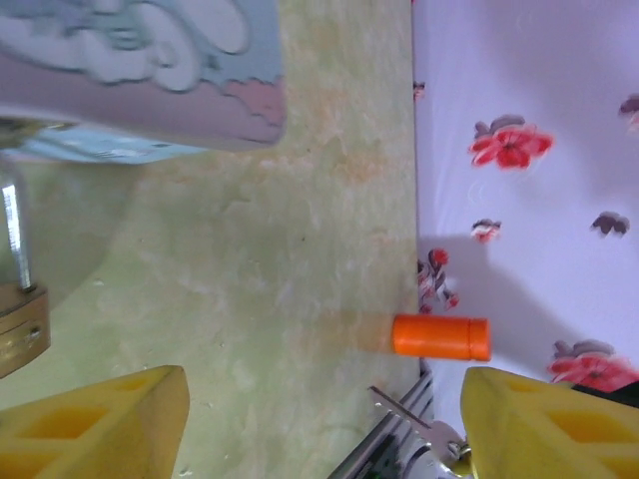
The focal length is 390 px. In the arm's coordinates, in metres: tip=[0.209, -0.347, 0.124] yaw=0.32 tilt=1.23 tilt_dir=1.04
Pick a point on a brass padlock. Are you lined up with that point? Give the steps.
Brass padlock: pixel (25, 333)
Spot straight below the gripper: (58, 338)
Offset right in the image ≈ -0.020 m
Offset up in the image ≈ 0.003 m
Image right, in the arm's axes = (cos(yaw), sin(yaw)) = (cos(0.32), sin(0.32)) = (0.949, 0.315)
Image up, in the arm's axes = (-sin(yaw), cos(yaw)) = (-0.315, 0.949)
Move = offset right · image right + offset up · image up = -0.020 · (0.949, 0.315) + 0.003 · (-0.315, 0.949) = (-0.020, -0.003) m
Goal = tip + move = (0.209, -0.347) + (-0.020, -0.003) = (0.189, -0.350) m
Length of the move = √((-0.020)² + (-0.003)²) = 0.02022 m
Lined up (within 0.02 m)? 0.02022 ≥ 0.02, so no
